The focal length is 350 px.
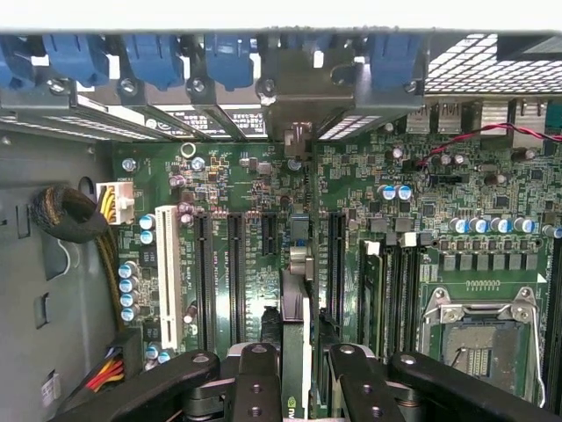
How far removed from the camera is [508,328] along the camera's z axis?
0.724 feet

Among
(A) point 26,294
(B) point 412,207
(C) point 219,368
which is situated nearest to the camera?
(C) point 219,368

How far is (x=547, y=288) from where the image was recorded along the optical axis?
0.219 meters

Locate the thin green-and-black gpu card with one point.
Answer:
[297, 308]

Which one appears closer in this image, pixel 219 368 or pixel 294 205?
pixel 219 368

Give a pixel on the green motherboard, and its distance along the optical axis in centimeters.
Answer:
[247, 185], 21.0 centimeters

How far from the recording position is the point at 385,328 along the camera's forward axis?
219 millimetres

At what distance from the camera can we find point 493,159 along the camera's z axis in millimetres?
210

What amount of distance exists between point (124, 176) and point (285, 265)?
0.368 feet

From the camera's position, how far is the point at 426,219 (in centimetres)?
21.3

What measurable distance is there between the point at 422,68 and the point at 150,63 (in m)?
0.073

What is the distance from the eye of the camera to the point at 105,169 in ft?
0.691

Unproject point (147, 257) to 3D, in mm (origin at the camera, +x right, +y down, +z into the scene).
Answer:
(-81, 26, 210)

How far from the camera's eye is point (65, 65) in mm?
87

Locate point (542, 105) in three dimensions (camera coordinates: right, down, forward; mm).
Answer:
(136, -57, 177)

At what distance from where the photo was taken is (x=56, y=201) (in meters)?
0.151

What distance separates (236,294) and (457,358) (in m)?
0.149

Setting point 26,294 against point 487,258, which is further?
point 487,258

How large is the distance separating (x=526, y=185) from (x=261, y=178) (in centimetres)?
16.4
